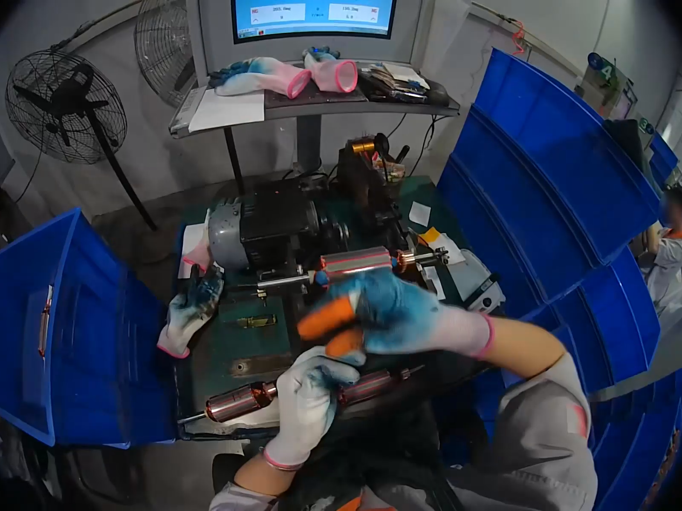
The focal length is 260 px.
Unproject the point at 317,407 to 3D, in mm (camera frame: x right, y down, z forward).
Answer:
(-20, 132, 200)

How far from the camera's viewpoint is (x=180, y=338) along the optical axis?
0.385 meters

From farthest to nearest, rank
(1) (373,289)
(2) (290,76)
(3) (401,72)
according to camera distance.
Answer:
(3) (401,72)
(2) (290,76)
(1) (373,289)

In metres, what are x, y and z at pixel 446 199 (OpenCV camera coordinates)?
(0.286, -0.151, 0.663)

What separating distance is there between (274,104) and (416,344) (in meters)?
0.354

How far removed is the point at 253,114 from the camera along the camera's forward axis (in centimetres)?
31.1

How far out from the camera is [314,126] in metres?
0.568

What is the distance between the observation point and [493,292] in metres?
0.504

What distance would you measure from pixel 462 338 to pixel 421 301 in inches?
2.27

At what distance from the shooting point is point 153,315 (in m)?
0.444

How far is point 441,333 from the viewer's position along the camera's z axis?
0.701 ft

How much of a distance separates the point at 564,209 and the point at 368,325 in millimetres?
435

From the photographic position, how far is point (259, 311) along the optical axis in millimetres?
437

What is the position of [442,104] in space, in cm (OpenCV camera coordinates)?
(18.7, -27.7, 39.9)

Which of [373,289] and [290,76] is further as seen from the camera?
[290,76]

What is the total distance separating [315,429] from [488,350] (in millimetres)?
180

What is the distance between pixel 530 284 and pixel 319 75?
1.865ft

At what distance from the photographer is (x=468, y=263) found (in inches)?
21.94

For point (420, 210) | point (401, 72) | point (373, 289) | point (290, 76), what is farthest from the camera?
point (420, 210)

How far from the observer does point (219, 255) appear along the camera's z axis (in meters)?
0.407

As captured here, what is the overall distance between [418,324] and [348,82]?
0.352 m
